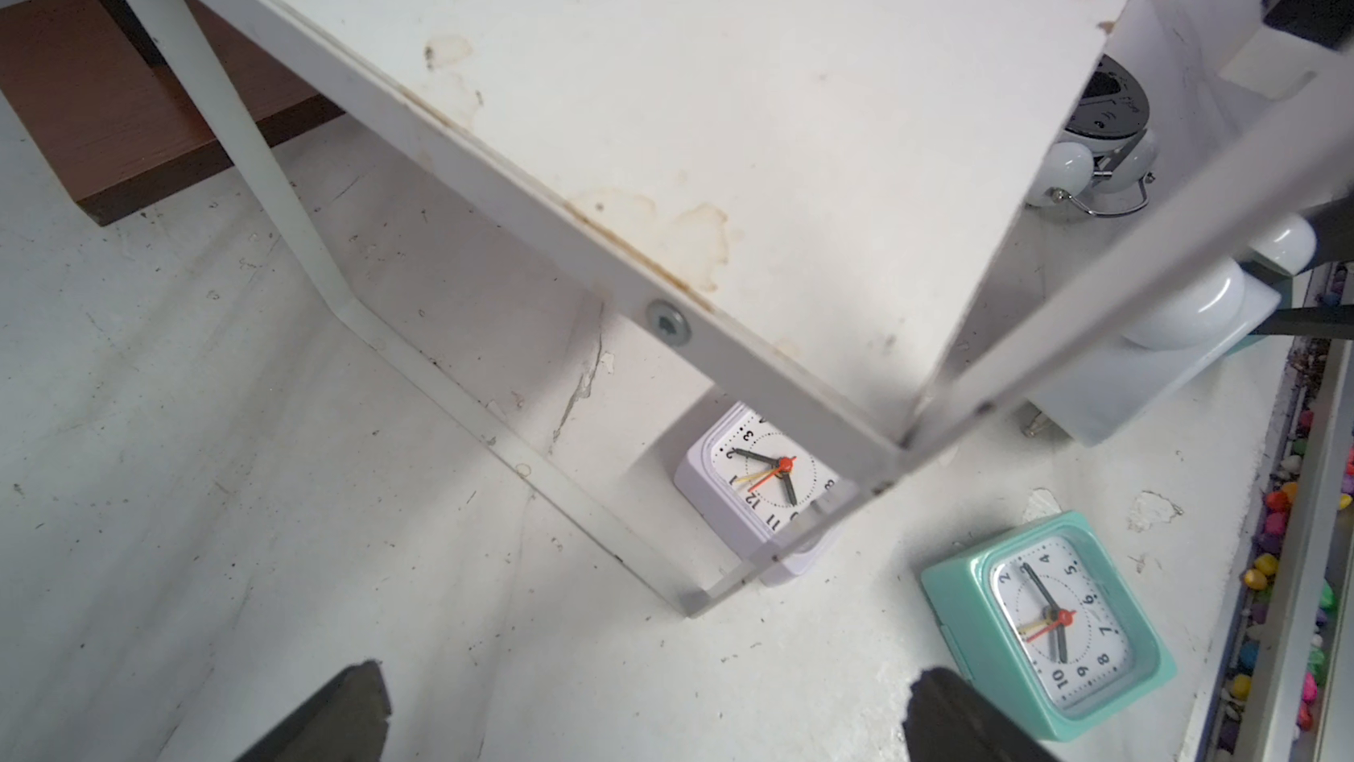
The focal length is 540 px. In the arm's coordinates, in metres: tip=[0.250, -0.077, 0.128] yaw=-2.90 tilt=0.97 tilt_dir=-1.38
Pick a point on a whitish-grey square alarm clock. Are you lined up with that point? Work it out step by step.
Whitish-grey square alarm clock: at (749, 476)
Going straight down, the gripper lands at: (632, 702)
Error right in the image ~ 0.047 m
Error up in the image ~ 0.076 m
Image right, in the arm's axes = (cos(yaw), sin(yaw)) = (cos(-2.90), sin(-2.90)) = (-0.971, -0.239)
Image up, in the arm's axes = (-sin(yaw), cos(yaw)) = (0.239, -0.971)
Move = error right * image right + error up * image up = 0.047 * (-0.971, -0.239) + 0.076 * (0.239, -0.971) = (-0.027, -0.085) m
Target = tip + move = (0.250, -0.077) + (-0.027, -0.085) = (0.223, -0.162) m
Distance to move = sqrt((-0.027)**2 + (-0.085)**2) = 0.089 m
Lined up (within 0.02 m)? 0.089 >= 0.02, so no
